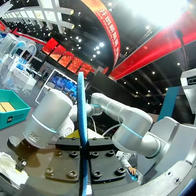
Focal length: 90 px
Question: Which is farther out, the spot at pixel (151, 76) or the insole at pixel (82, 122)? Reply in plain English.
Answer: It would be the spot at pixel (151, 76).

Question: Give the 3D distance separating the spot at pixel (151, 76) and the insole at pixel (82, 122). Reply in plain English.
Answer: Just about 5.82 m.

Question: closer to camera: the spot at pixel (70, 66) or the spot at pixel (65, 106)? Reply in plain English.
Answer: The nearer one is the spot at pixel (65, 106).

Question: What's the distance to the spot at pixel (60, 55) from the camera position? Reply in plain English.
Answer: I'd estimate 5.50 m.

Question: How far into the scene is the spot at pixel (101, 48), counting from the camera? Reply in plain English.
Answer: Its depth is about 4.66 m.

